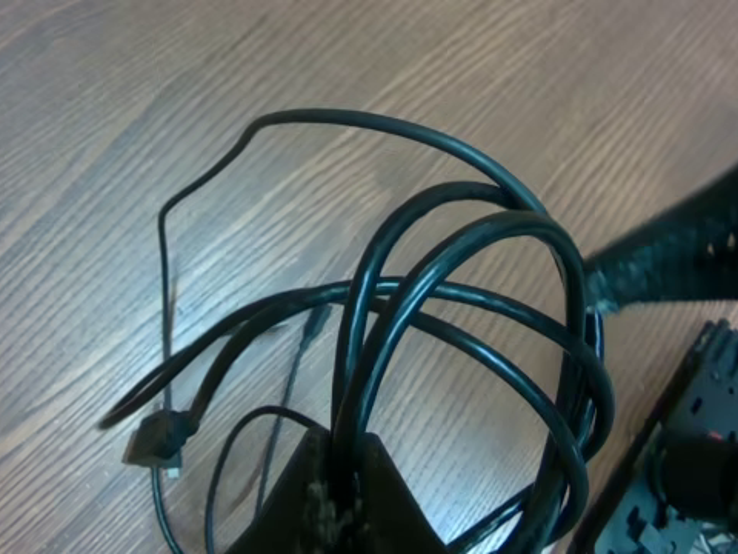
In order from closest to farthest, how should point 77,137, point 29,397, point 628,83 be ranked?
point 29,397
point 77,137
point 628,83

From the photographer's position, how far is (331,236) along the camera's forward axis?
15.90 inches

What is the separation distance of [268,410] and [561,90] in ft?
1.345

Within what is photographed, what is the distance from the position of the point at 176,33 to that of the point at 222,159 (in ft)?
0.385

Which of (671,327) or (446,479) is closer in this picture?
(446,479)

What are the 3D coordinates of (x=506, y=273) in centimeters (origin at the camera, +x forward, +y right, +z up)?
(43.8, 11.9, 0.3)

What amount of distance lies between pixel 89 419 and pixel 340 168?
0.265 metres

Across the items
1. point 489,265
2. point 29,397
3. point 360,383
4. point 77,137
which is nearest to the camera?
point 360,383

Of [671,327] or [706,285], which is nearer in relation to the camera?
[706,285]

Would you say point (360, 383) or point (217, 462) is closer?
point (360, 383)

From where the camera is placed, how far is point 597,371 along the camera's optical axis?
0.390 ft

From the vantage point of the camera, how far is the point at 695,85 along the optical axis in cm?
55.0

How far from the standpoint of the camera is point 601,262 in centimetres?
12.1

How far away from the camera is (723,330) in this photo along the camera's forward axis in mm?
466

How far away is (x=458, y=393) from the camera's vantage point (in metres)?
0.404

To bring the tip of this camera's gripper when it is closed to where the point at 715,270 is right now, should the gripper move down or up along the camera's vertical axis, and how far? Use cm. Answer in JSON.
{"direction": "up", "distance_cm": 3.6}

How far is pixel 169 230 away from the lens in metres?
0.371

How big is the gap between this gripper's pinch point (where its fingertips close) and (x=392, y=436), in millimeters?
301

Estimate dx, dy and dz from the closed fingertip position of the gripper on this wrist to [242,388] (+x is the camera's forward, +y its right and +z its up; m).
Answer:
(0.266, -0.088, -0.047)

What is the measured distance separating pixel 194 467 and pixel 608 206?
0.425 m

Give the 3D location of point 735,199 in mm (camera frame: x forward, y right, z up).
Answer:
(108, 78, 16)

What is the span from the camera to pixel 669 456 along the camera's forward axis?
15.23 inches

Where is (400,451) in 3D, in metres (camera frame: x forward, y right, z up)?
(0.381, 0.024, -0.133)

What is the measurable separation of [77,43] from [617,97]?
1.642ft

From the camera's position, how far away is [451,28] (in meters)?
0.480

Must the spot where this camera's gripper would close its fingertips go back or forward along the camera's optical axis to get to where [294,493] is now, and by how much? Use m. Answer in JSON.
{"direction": "back", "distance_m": 0.028}

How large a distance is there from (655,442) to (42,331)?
475mm
